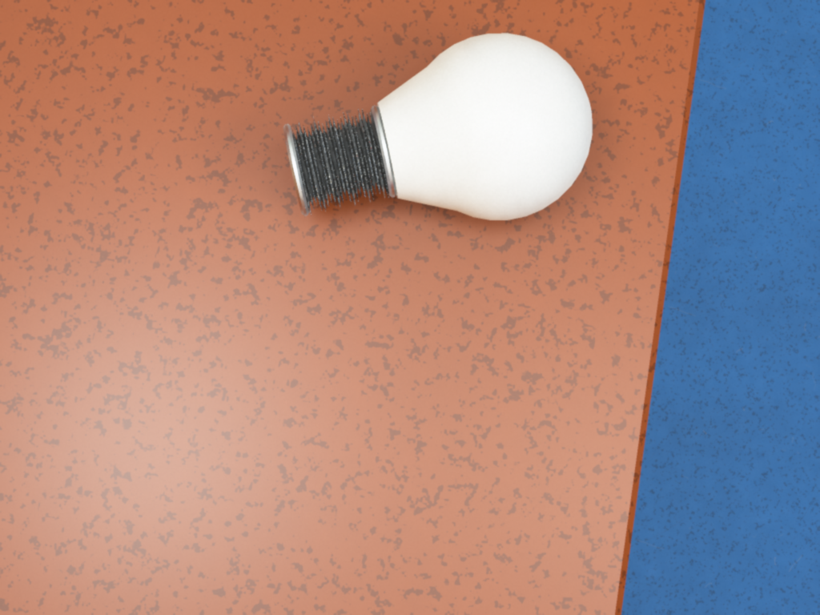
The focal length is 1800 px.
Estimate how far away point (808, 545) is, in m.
1.33
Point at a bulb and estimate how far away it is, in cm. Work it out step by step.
Position in the image: (459, 134)
Edge pixels: (291, 171), (590, 107)
Span in the image = √((590 − 291)² + (171 − 107)²) = 306 px
Actual span ≈ 8.0 cm
Distance = focal length × actual span / span in the image = 1800 × 8.0 / 306 = 47.1 cm
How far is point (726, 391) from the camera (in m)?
1.34
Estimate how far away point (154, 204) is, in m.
0.51
